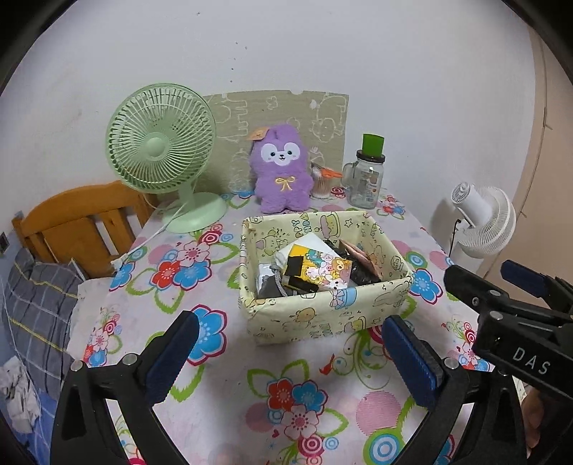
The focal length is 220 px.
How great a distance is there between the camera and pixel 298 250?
262mm

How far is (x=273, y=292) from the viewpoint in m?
0.245

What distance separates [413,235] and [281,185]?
1.065ft

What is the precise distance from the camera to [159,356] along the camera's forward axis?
6.9cm

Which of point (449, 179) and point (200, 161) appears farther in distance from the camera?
point (449, 179)

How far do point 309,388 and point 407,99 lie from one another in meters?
0.735

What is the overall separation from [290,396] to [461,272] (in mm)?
216

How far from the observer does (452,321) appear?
0.275 meters

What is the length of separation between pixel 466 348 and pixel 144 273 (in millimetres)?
574

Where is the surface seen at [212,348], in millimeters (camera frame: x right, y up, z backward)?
(-101, -130, -258)

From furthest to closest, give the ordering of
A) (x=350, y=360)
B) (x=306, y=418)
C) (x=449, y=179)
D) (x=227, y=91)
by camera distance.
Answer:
(x=449, y=179) > (x=227, y=91) > (x=350, y=360) > (x=306, y=418)

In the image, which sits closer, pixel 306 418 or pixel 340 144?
pixel 306 418

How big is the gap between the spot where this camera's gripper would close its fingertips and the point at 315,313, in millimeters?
92

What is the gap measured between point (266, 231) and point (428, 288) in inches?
11.71

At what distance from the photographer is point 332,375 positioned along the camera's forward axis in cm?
23.3

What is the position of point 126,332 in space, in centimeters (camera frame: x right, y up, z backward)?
(-25.4, -12.8, -25.8)

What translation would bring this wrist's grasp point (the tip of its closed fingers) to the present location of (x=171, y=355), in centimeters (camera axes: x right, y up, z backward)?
(-5.0, -1.0, 5.4)

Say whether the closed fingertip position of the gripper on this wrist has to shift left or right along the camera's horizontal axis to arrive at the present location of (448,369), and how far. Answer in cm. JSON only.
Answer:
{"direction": "right", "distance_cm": 6.0}

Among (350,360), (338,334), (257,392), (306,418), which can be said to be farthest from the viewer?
(338,334)

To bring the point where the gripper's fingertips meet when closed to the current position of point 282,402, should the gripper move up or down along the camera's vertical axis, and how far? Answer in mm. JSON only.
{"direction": "down", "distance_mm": 139}

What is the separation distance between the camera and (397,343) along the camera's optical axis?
8.6cm

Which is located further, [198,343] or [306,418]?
[198,343]

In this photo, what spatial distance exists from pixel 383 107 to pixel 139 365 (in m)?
0.702

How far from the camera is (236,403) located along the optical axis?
204 mm

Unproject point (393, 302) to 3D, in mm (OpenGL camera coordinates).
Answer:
(126, -63, -241)

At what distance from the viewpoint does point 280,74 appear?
0.417 meters

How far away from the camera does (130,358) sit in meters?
0.063
